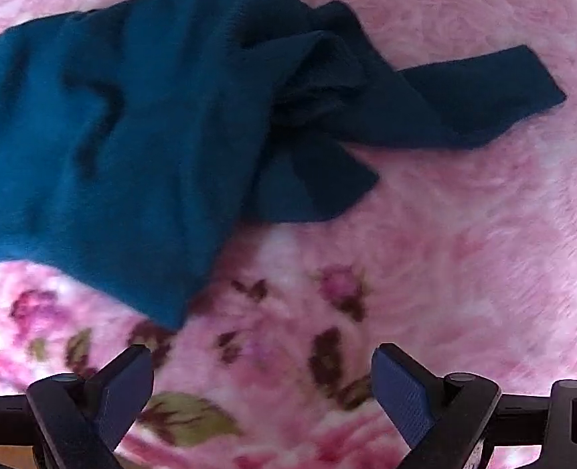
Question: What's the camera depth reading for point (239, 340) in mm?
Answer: 382 millimeters

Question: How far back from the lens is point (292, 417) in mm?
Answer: 356 millimeters

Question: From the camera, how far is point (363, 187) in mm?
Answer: 415 millimeters

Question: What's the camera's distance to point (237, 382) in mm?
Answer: 370 millimeters

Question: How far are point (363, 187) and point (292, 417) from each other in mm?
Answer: 195 millimeters

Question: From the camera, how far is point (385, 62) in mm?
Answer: 450 millimeters

